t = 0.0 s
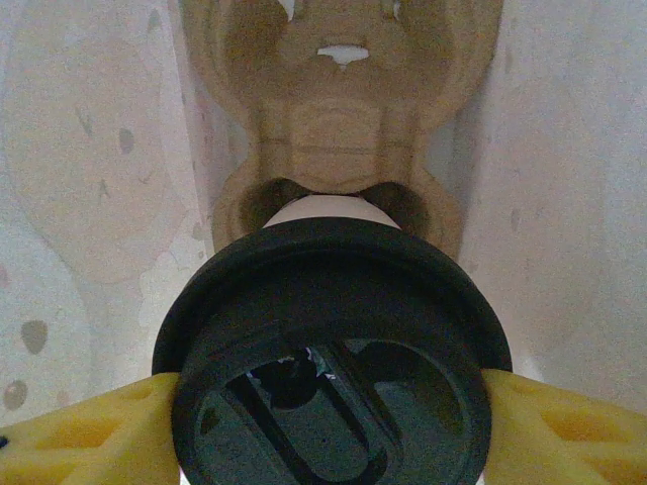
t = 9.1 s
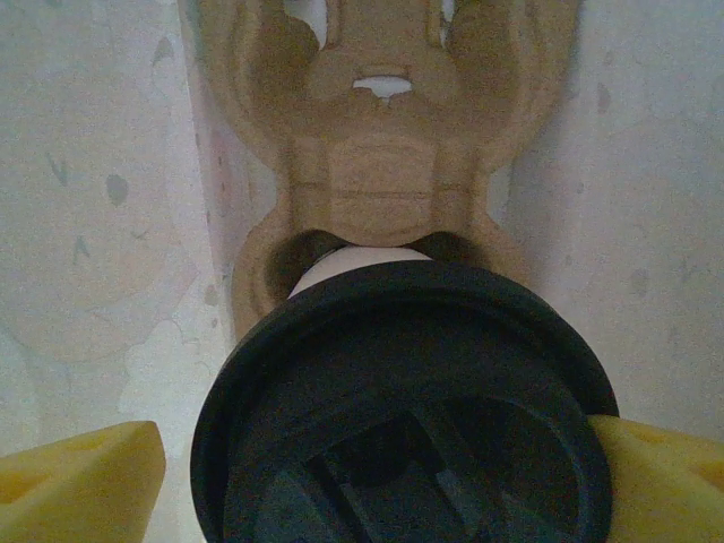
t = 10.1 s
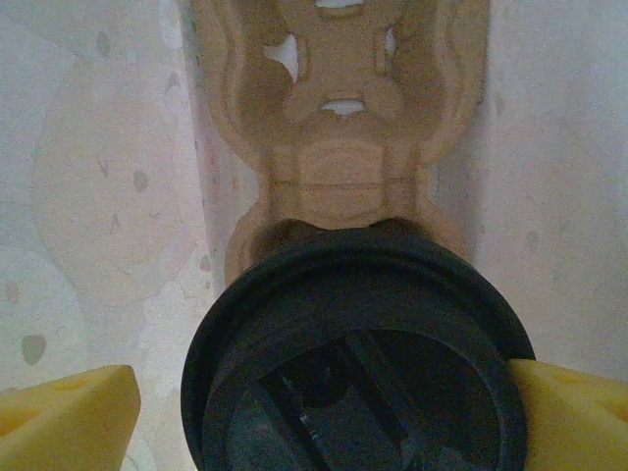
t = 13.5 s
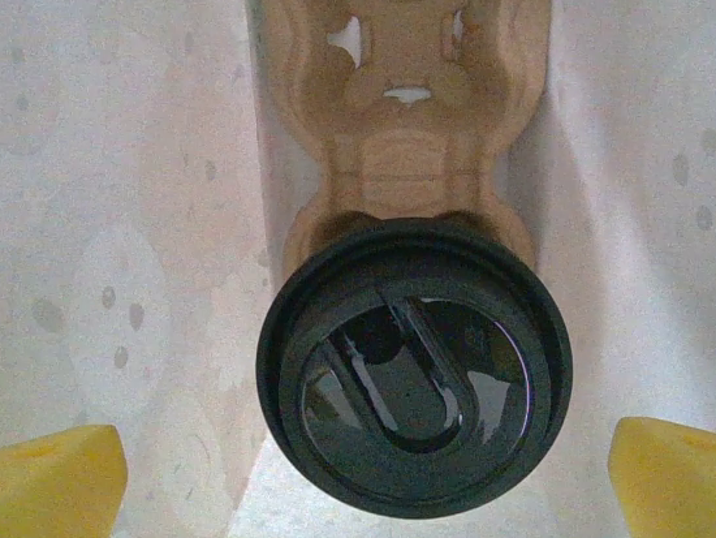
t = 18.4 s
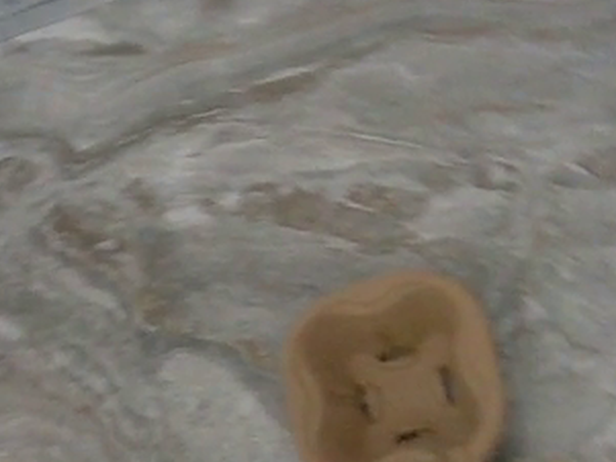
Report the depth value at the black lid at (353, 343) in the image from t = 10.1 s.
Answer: 0.084 m
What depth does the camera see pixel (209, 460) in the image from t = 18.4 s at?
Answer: 0.459 m
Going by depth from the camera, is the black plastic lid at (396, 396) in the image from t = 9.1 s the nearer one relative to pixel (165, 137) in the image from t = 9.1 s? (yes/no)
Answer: yes
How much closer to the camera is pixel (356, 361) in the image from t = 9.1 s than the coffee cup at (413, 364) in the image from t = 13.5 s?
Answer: 0.043 m
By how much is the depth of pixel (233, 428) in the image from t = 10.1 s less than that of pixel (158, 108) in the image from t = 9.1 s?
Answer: 0.068 m
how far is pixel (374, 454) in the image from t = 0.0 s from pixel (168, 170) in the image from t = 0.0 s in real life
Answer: 0.138 m
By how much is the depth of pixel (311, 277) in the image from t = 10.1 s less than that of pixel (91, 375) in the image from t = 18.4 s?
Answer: 0.409 m
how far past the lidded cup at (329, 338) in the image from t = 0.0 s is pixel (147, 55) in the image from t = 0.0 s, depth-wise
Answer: 0.078 m
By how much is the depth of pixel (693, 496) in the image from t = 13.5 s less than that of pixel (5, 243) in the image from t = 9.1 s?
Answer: 0.109 m
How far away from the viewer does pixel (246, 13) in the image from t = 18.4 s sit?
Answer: 0.578 m
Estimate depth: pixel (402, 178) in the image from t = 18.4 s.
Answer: 0.486 m
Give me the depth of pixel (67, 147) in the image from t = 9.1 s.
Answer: 0.164 m
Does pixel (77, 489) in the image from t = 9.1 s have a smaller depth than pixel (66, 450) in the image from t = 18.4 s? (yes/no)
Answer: yes
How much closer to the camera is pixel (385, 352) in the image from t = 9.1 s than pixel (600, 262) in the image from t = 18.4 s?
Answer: 0.340 m
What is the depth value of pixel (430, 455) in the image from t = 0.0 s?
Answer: 0.083 m
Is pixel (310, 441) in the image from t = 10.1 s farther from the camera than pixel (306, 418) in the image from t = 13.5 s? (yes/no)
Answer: no
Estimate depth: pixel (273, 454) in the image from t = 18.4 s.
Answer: 0.447 m
